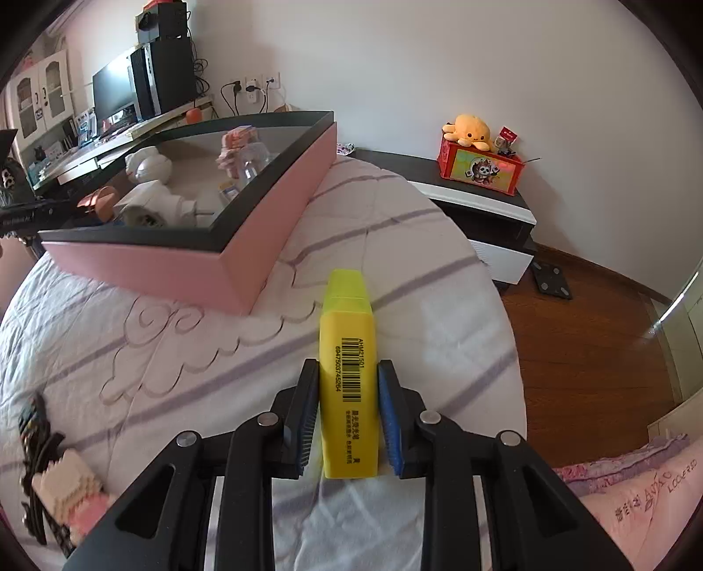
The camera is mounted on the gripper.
For the plush toy at (469, 131) and the shallow pink box, whose distance to the camera is larger?
=> plush toy
Compute the norm of the vector from the yellow highlighter at (347, 334) to the plush toy at (469, 131). Answer in mm.
=> 1031
How far do you reckon the shallow pink box at (218, 264) is from the white striped bedspread at (128, 369)? Answer in mm.
=> 91
The white striped bedspread is how far from the camera? Answer in mm.
=> 119
